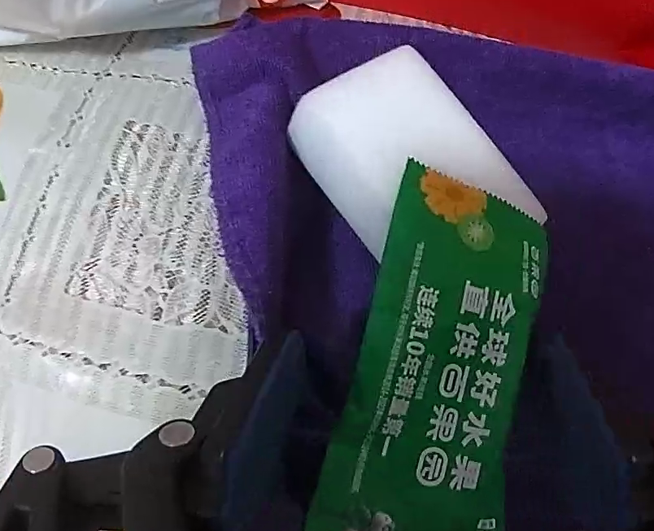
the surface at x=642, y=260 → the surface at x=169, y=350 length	193 millimetres
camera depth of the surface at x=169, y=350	162 millimetres
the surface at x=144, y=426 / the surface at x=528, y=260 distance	135 millimetres
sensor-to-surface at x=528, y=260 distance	145 millimetres
